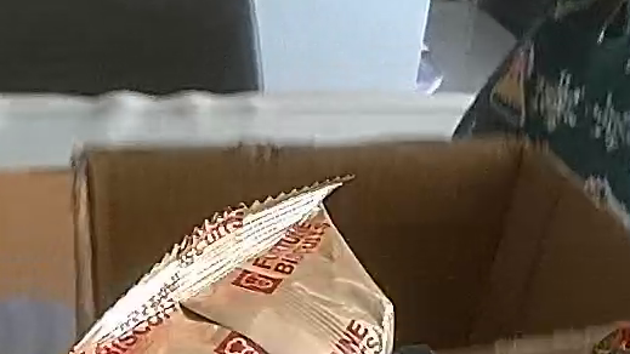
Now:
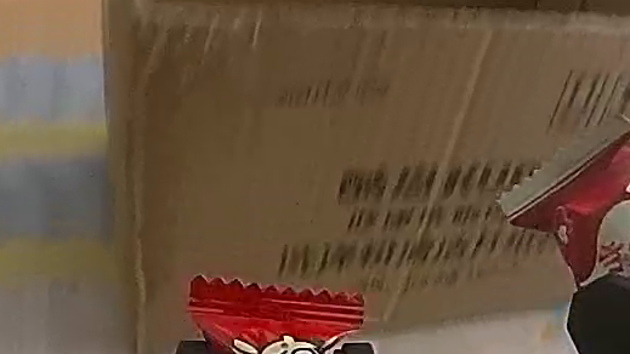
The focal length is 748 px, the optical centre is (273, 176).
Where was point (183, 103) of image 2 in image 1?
out of view
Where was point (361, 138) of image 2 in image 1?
out of view
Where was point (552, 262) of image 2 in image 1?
out of view
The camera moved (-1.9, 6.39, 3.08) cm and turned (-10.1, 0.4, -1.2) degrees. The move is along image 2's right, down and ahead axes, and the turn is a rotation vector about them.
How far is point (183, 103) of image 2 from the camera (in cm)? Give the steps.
Match in image 1: out of view, so can't triangulate
Estimated depth ≈ 20.1 cm
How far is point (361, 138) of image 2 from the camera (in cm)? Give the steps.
Match in image 1: out of view, so can't triangulate
Estimated depth ≈ 22.4 cm
